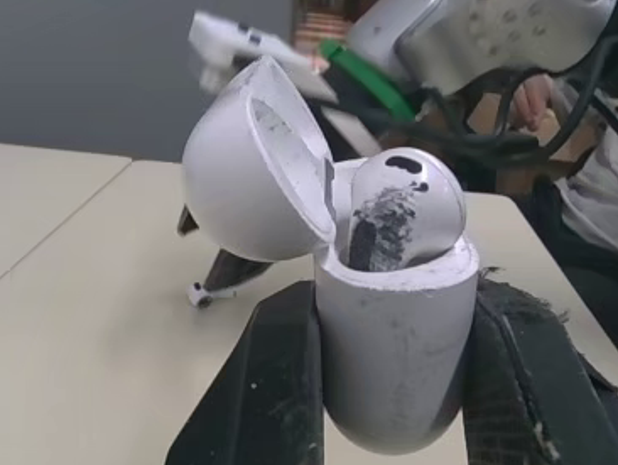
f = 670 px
Query: How much jaw opening does the white earbud at column 407, row 218 require? Measure in cm.
Result: 1.4 centimeters
